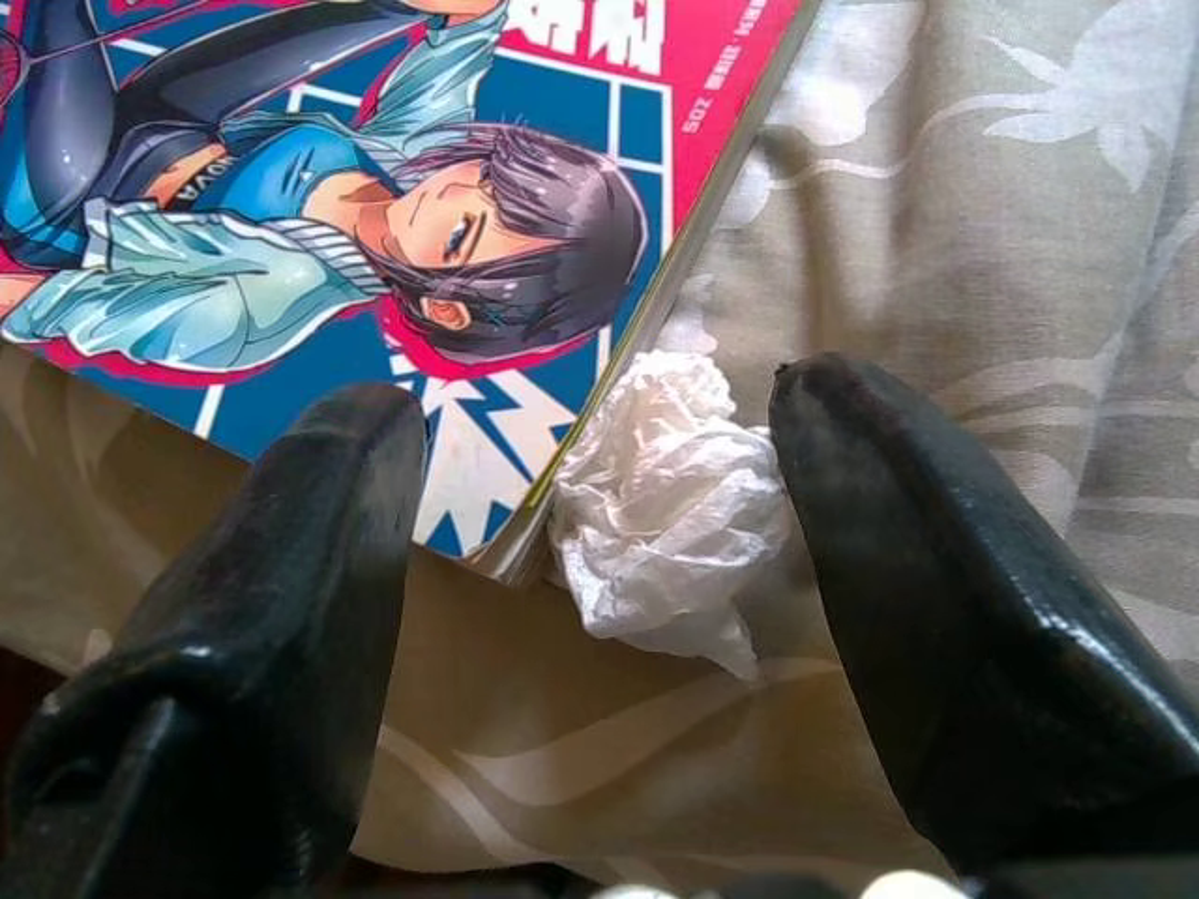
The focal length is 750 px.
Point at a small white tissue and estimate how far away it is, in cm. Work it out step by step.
Pixel: (660, 512)
Opposite edges: (642, 648), (708, 358)
Apparent size = √((708 - 642)² + (648 - 358)²) = 297 px
Real size ≈ 4.4 cm
Distance = focal length × real size / apparent size = 750 × 4.4 / 297 = 11.1 cm
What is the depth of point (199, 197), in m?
0.15
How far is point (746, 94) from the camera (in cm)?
13.7
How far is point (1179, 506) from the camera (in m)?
0.11
